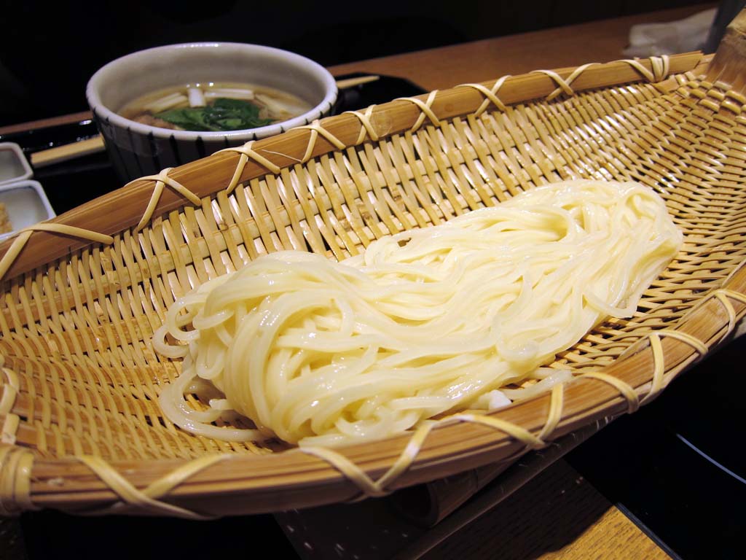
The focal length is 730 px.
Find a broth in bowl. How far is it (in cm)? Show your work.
Pixel: (214, 106)
Edges: (117, 111), (309, 103)
Span in pixels = sqrt((309 - 117)^2 + (111 - 103)^2) = 192 px
Real span: about 10.5 cm
Depth = focal length * real span / span in pixels = 730 * 10.5 / 192 = 39.9 cm
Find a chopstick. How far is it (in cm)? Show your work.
Pixel: (97, 141)
Edges: (32, 162), (378, 79)
Span in pixels = sqrt((378 - 32)^2 + (162 - 79)^2) = 356 px
Real span: about 20.0 cm
Depth = focal length * real span / span in pixels = 730 * 20.0 / 356 = 41.0 cm
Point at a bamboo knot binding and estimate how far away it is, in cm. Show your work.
Pixel: (159, 191)
Edges: (135, 226), (180, 183)
Span in pixels = sqrt((180 - 135)^2 + (226 - 183)^2) = 62 px
Real span: about 2.6 cm
Depth = focal length * real span / span in pixels = 730 * 2.6 / 62 = 30.6 cm
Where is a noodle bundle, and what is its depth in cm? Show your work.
Pixel: (411, 319)
Edges: (161, 394), (680, 237)
Span in pixels = sqrt((680 - 161)^2 + (394 - 237)^2) = 542 px
Real span: about 22.1 cm
Depth = focal length * real span / span in pixels = 730 * 22.1 / 542 = 29.8 cm
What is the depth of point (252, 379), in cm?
27.0
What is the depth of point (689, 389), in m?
0.340
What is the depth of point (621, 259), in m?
0.342
